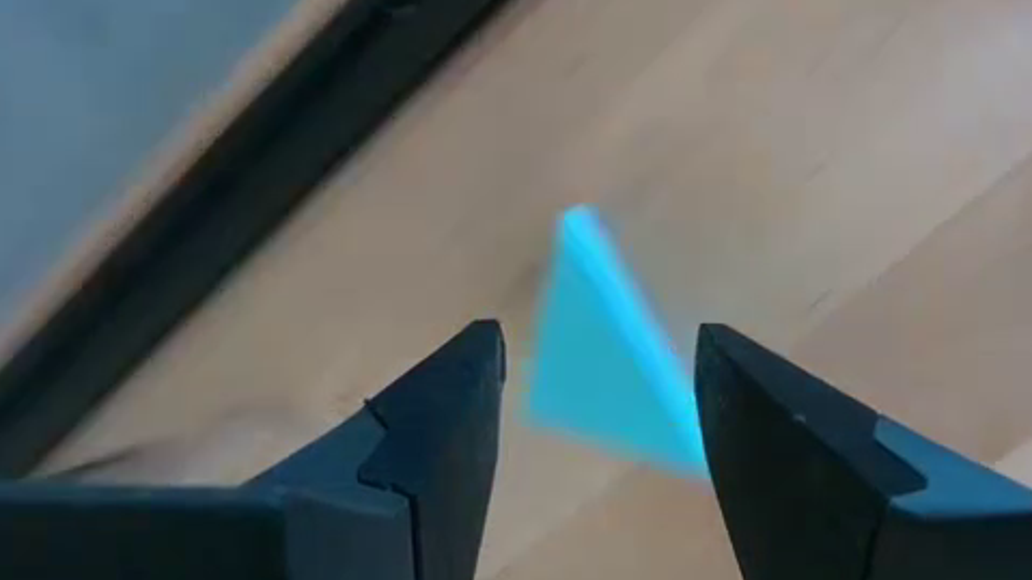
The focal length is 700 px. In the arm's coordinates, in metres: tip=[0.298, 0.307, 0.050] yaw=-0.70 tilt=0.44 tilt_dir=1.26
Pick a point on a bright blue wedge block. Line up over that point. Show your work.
Bright blue wedge block: pixel (600, 358)
Spot straight below the gripper: (616, 335)
Gap right in the image ≈ -0.004 m
Gap up in the image ≈ -0.005 m
Image right, in the arm's axes = (cos(yaw), sin(yaw)) = (cos(-0.70), sin(-0.70)) = (0.765, -0.644)
Image up, in the arm's axes = (-sin(yaw), cos(yaw)) = (0.644, 0.765)
Move = gap right × image right + gap up × image up = -0.004 × (0.765, -0.644) + (-0.005) × (0.644, 0.765) = (-0.006, -0.001) m
New position = tip + move = (0.298, 0.307) + (-0.006, -0.001) = (0.292, 0.306) m
Distance to move = √((-0.006)² + (-0.001)²) = 0.006 m
Lined up before the move (within 0.02 m)? 0.006 < 0.02, so yes
